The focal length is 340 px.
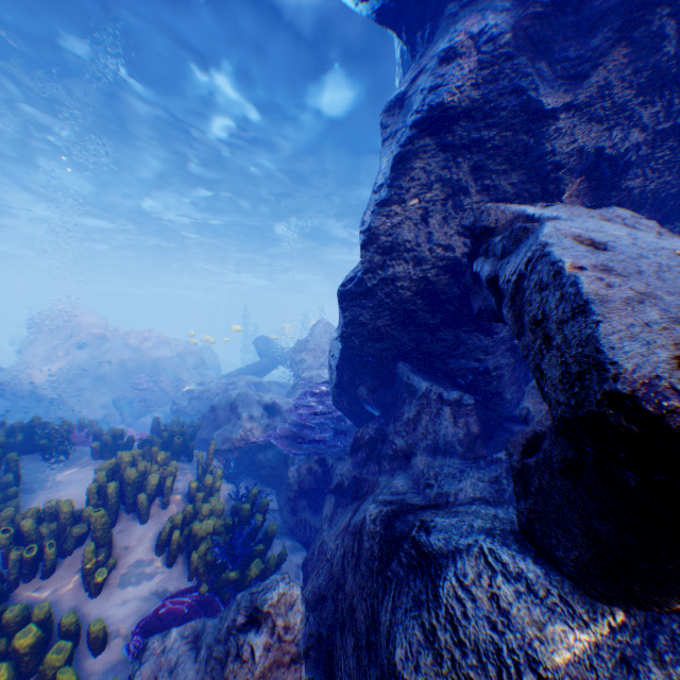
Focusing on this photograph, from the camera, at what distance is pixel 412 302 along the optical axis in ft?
13.5

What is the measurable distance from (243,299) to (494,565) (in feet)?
234

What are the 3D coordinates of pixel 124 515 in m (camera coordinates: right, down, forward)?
(-3.16, 2.58, 5.00)

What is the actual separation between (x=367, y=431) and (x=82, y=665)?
3806mm

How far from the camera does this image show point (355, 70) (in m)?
10.6

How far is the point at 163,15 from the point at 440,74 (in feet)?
33.2

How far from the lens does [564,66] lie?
3.18m

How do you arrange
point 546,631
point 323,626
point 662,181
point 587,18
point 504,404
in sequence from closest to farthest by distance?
point 546,631 < point 323,626 < point 587,18 < point 662,181 < point 504,404

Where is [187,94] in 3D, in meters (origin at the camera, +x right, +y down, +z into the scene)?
(-5.42, -8.74, 12.09)

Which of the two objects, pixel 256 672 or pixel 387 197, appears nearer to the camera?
pixel 256 672

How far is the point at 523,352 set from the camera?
1581mm

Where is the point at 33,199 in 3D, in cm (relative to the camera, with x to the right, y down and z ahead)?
(-2048, -941, 2272)

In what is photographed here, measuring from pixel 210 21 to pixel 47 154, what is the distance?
1331 cm

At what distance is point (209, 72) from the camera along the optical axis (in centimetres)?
1106

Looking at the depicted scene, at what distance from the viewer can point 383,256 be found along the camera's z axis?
13.3 ft

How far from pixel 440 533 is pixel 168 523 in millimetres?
3980

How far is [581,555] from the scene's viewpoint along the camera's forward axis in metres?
1.42

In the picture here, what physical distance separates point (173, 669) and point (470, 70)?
598 cm

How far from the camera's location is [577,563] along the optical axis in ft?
4.69

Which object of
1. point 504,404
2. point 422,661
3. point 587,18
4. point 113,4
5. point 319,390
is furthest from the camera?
point 113,4

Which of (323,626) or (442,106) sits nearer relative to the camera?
(323,626)

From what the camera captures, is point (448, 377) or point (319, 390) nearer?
point (448, 377)

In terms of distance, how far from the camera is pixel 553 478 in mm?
1646
